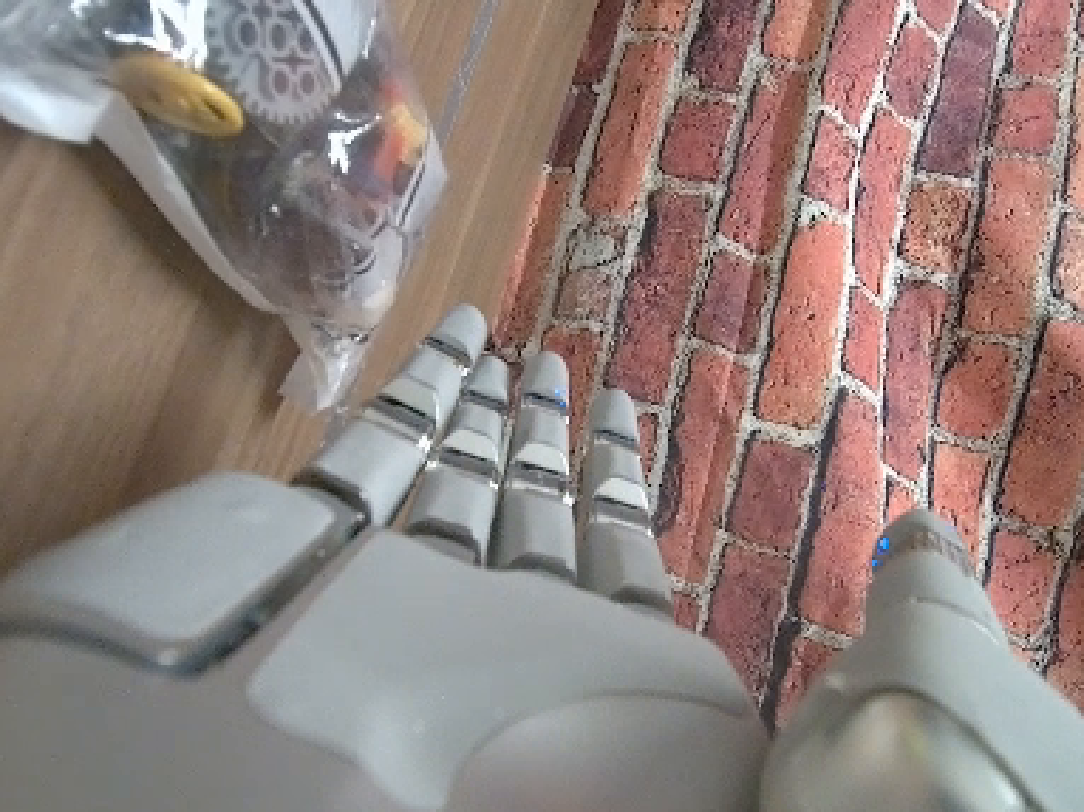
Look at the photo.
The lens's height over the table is 123 mm.
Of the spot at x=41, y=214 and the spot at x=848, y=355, the spot at x=41, y=214 is lower.
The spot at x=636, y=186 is 95 mm above the table.
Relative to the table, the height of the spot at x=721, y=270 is 191 mm.
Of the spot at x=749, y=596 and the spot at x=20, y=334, the spot at x=749, y=596 is higher.
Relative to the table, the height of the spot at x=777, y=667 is 316 mm.
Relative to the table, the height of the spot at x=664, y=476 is 187 mm.
